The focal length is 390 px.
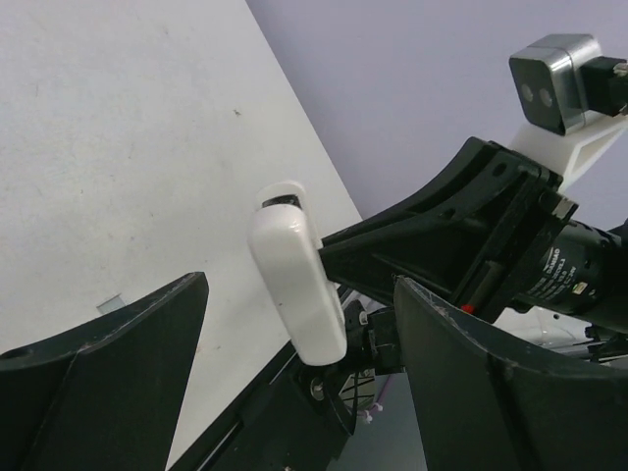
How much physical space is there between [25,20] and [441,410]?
0.51 m

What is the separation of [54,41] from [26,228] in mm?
213

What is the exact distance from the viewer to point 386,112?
0.70 metres

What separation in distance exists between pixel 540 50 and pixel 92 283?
37.9cm

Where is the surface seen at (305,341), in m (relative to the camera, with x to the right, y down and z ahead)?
(-0.003, 0.054, 0.204)

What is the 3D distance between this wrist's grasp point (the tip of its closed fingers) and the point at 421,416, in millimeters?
63

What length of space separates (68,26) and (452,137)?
22.45 inches

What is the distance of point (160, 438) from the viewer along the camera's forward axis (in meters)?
0.11

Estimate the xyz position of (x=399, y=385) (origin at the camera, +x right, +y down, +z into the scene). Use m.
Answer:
(0.153, 0.252, 0.668)

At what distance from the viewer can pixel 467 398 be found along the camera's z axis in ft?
0.26

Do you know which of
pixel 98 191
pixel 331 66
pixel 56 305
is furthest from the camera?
pixel 331 66

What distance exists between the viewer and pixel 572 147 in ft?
0.59

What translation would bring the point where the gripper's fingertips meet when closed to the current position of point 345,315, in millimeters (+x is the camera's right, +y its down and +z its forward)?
(57, 99, 446)

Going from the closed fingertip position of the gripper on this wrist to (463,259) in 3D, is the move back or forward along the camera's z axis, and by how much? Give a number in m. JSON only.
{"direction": "forward", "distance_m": 0.058}

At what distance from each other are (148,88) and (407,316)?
467 mm

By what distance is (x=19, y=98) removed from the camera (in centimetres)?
35.9

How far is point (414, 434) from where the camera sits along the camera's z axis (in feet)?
2.14

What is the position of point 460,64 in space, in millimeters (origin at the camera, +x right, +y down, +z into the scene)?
(238, -281, 613)

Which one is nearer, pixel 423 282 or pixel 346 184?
pixel 423 282

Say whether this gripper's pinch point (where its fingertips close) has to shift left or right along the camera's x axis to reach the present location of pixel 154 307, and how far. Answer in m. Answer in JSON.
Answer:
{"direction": "left", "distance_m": 0.038}

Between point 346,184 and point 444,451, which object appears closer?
point 444,451

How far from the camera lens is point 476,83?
0.61 metres

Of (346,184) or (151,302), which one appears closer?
(151,302)

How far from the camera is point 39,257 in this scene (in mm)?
330

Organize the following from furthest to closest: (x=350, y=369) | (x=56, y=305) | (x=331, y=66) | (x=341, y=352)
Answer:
(x=331, y=66) → (x=350, y=369) → (x=56, y=305) → (x=341, y=352)

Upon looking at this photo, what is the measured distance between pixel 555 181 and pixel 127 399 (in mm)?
200

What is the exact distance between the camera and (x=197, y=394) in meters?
0.40
